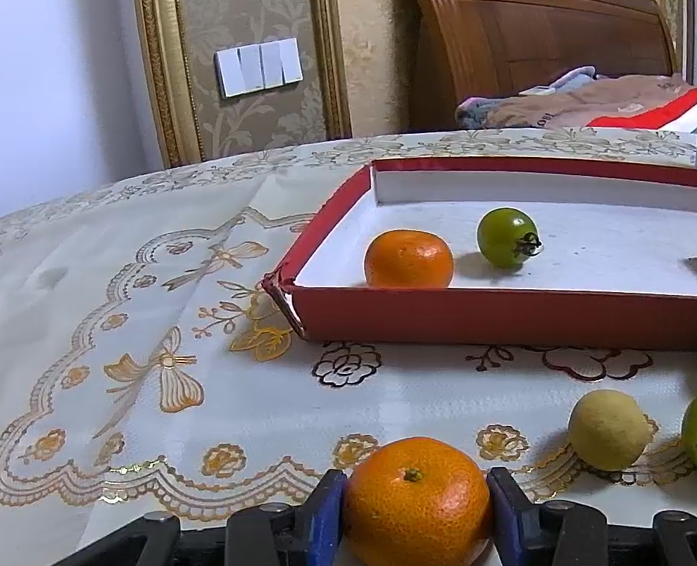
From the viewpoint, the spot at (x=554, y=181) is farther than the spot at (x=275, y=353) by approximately 116 millimeters.
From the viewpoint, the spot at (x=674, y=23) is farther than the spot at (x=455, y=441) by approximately 2088 millimeters.
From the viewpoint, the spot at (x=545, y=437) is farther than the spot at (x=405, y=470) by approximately 50 millimeters.
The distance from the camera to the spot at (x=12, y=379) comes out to 266 millimeters.
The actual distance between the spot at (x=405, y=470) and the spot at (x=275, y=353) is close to 131 millimeters.
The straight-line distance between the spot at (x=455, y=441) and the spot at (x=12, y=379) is 256 millimeters.
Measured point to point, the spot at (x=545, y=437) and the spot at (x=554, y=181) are 243 millimeters apart.
